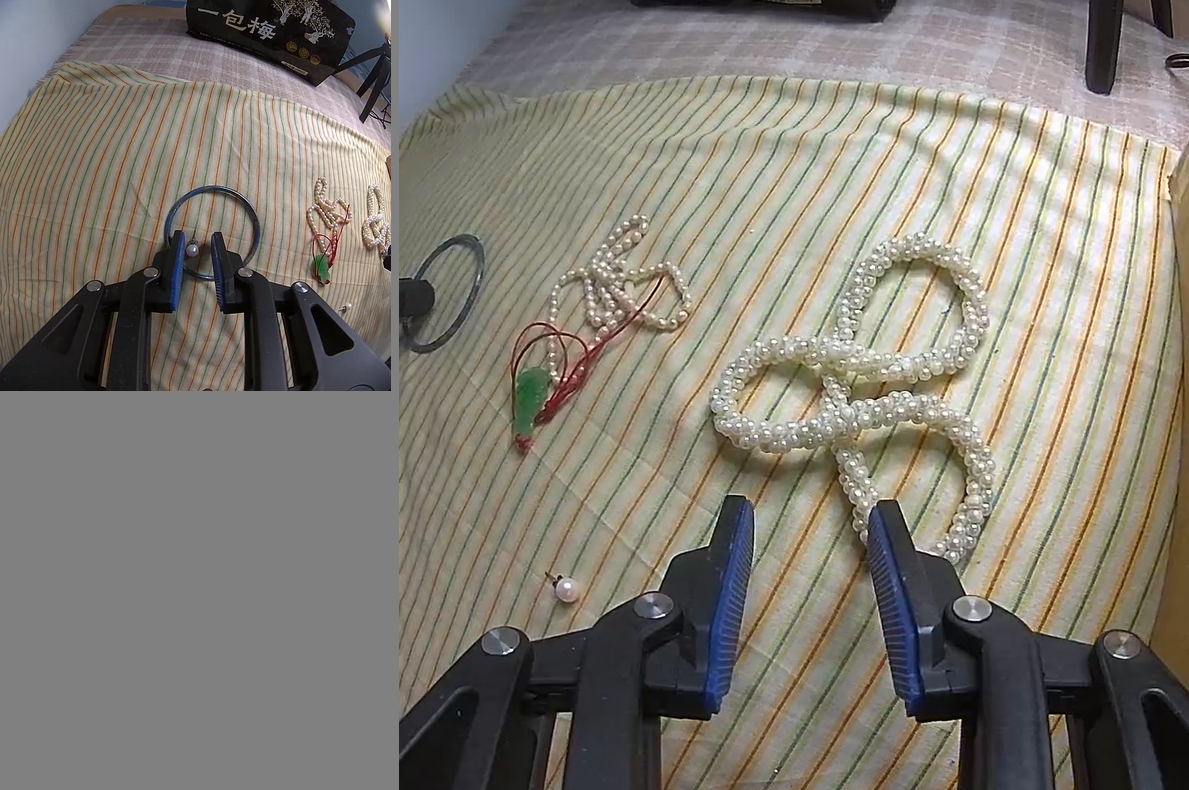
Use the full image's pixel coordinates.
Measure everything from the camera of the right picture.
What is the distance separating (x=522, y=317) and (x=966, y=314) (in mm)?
185

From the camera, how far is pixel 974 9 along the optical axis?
0.223 m

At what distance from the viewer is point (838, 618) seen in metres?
0.136

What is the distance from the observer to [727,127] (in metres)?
0.215

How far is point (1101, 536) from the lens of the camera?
0.124m

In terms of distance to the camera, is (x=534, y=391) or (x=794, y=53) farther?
(x=794, y=53)

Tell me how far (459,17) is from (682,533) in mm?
551

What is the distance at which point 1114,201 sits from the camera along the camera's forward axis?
0.158m

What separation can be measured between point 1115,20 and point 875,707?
1.016 feet

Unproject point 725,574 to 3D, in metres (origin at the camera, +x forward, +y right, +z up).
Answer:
(0.087, -0.012, -0.032)

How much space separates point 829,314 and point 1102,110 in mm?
170

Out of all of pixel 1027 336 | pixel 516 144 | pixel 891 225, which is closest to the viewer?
pixel 1027 336

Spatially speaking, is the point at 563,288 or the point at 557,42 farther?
the point at 557,42

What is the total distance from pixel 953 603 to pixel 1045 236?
0.455 feet

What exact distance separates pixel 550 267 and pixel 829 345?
140mm

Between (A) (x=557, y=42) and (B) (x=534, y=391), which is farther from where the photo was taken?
(A) (x=557, y=42)

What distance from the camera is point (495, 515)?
0.175 m

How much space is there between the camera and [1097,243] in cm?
15.4

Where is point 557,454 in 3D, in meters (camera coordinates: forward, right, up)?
(0.177, -0.089, -0.023)

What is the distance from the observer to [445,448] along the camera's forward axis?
0.193 m

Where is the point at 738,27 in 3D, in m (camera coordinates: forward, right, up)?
(0.253, -0.035, 0.225)

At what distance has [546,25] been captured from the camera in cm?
34.3

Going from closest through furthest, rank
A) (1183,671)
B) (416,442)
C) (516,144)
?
(1183,671)
(416,442)
(516,144)
